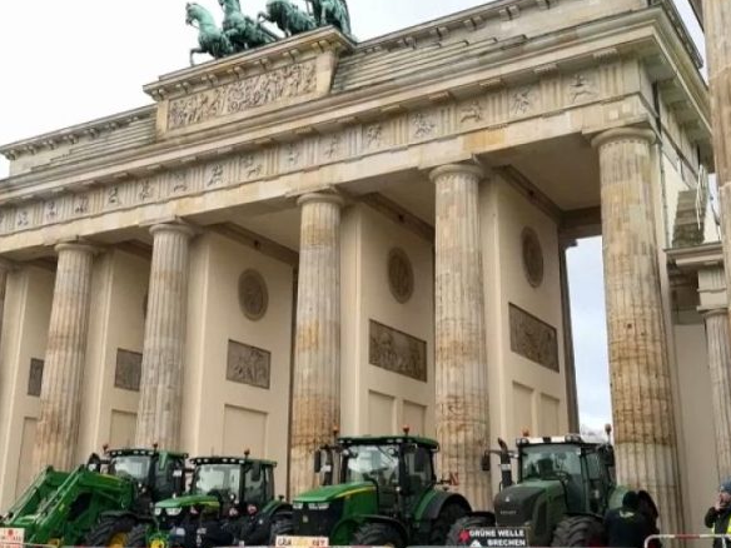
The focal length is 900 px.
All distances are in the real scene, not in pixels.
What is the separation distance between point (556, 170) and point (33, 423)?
64.6ft

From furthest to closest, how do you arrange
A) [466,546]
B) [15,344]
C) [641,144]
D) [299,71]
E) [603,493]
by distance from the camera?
[15,344] > [299,71] > [641,144] > [603,493] > [466,546]

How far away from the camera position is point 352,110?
24169 mm

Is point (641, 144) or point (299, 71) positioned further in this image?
point (299, 71)

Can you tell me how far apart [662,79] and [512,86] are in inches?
142

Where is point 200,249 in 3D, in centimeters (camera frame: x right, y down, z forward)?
(-514, -76, 2786)

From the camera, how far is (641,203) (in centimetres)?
2030

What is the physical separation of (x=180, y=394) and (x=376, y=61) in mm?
11094

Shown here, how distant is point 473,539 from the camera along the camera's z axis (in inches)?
466

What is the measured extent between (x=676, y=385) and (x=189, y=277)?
567 inches

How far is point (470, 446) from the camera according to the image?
2054cm

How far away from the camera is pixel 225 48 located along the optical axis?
29.1 meters

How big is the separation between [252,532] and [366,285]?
12846 mm

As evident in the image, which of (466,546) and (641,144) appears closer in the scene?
(466,546)

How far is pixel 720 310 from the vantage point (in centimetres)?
1846

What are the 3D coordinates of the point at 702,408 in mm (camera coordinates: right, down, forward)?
(7681, 3067, 21025)

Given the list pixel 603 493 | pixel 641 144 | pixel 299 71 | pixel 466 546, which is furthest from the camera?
pixel 299 71

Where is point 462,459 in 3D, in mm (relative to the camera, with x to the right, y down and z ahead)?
(2156, 4153, 20328)

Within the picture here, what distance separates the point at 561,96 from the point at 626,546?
13.9m

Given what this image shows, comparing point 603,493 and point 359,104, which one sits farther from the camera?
point 359,104

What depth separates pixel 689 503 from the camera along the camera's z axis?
20505 mm

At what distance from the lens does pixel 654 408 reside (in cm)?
1893

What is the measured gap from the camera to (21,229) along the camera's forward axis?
30.6 metres
